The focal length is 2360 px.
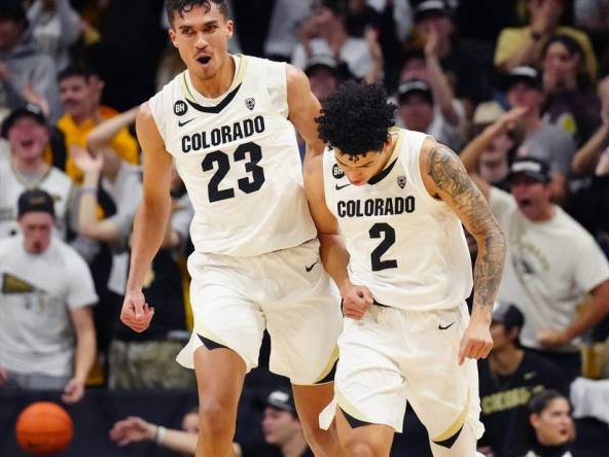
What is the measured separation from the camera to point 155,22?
868 inches

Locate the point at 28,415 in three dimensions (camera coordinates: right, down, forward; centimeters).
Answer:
(-180, 121, 1530)

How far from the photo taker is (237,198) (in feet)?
36.3

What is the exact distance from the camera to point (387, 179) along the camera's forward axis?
10714 mm

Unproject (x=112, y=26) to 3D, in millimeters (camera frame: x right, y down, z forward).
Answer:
(-1801, -1897, 22092)

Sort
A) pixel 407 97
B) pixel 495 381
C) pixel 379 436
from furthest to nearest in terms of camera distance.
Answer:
pixel 407 97 > pixel 495 381 > pixel 379 436

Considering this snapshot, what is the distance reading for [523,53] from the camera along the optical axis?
66.5 feet

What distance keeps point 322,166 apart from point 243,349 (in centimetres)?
97

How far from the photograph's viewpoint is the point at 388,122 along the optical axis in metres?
10.5

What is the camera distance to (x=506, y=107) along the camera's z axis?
19752 mm

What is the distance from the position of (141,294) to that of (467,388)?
1610 millimetres

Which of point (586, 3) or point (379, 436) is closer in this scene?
point (379, 436)

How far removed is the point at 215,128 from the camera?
11069 millimetres

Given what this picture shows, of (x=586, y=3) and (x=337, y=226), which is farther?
(x=586, y=3)

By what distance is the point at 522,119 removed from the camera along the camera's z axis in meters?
18.7

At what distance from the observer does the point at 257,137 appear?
36.4 ft

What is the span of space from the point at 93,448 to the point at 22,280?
170 centimetres

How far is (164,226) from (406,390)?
1625mm

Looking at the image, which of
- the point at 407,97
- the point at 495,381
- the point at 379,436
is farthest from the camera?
the point at 407,97

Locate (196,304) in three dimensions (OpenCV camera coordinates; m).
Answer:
(-0.51, 0.36, 11.14)

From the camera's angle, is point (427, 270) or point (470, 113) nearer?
point (427, 270)

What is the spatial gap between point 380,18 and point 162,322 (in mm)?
5532

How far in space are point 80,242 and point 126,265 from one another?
670mm
